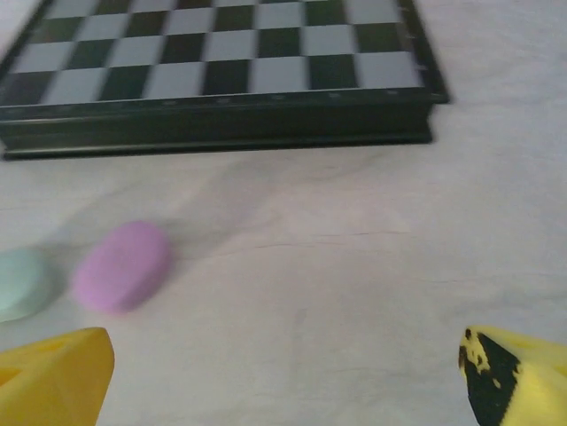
L/R offset to the chessboard at pixel <104, 77> ... left by 14 cm
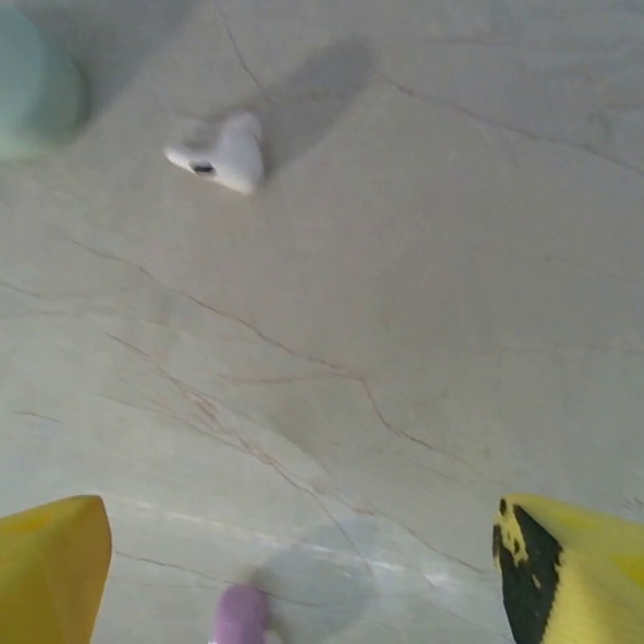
L/R offset to the white earbud at pixel <227, 160> ... left by 2 cm
